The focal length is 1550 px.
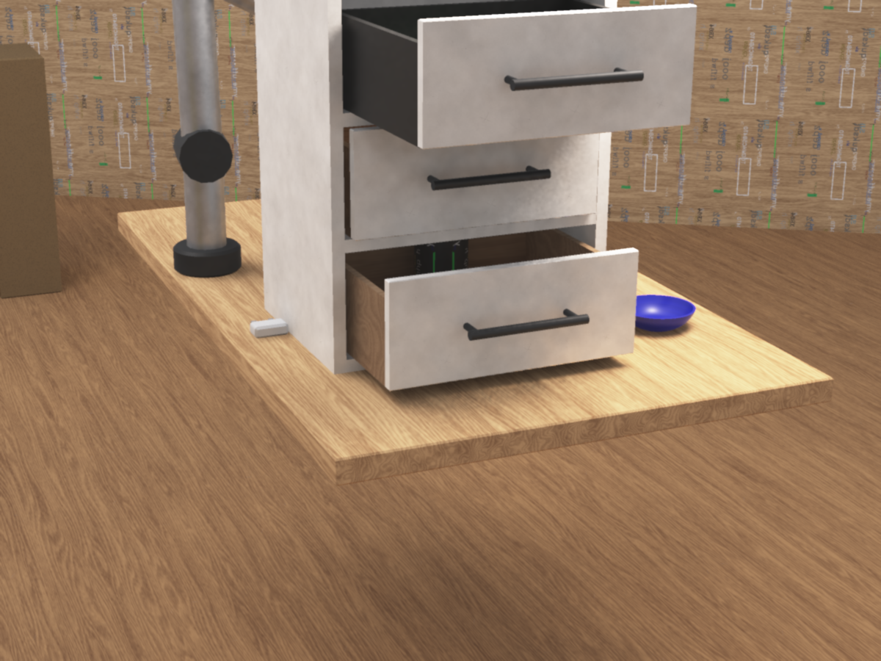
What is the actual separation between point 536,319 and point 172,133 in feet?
11.15

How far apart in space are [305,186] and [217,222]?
36.3 centimetres

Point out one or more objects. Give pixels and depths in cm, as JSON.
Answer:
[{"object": "charger", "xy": [269, 327], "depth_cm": 187.0}]

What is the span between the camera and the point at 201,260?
208.7 cm

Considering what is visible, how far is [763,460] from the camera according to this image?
121.62 inches

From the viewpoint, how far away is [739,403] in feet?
5.64

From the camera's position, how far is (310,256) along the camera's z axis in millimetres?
1780

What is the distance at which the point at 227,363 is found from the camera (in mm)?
3591

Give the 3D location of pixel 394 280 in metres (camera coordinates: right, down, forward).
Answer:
(-0.048, -0.052, 1.630)

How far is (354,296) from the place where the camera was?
1734mm

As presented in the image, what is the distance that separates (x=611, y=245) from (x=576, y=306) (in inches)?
111.45

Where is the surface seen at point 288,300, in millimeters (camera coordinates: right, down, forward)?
(-184, -37, 1879)

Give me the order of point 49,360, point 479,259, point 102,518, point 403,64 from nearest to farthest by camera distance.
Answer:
point 403,64, point 479,259, point 102,518, point 49,360

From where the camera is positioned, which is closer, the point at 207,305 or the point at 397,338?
the point at 397,338

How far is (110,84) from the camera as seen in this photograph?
4.90 m

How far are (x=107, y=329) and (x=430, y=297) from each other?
2302mm

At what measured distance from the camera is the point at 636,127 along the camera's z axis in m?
1.59

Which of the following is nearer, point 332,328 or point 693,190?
point 332,328
